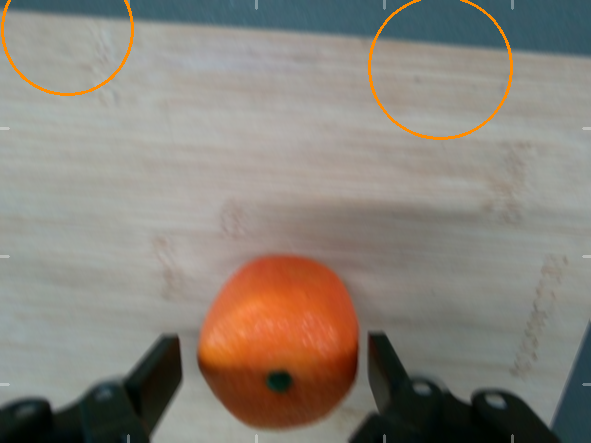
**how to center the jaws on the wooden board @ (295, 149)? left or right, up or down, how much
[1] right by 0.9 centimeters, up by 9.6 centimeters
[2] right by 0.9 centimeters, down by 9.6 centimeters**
[1] right by 0.9 centimeters, up by 9.6 centimeters

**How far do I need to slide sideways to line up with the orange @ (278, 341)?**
right by 0.3 centimeters

